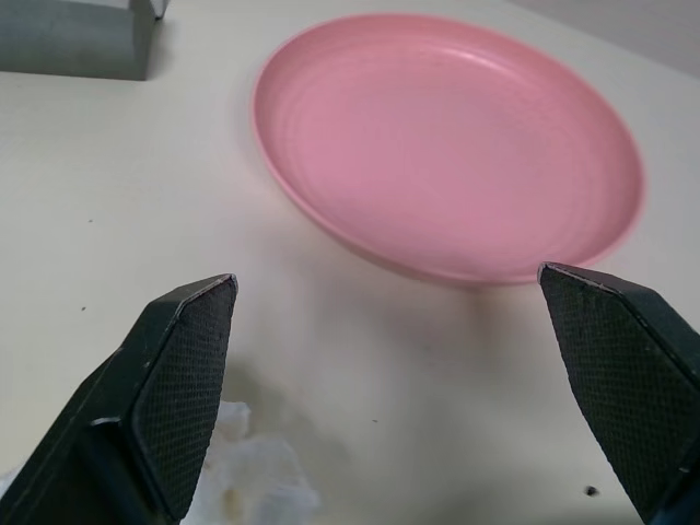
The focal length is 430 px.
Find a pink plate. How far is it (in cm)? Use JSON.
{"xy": [448, 143], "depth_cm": 23.7}
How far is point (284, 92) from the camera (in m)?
0.223
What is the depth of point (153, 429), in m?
0.062
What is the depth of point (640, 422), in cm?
6.8
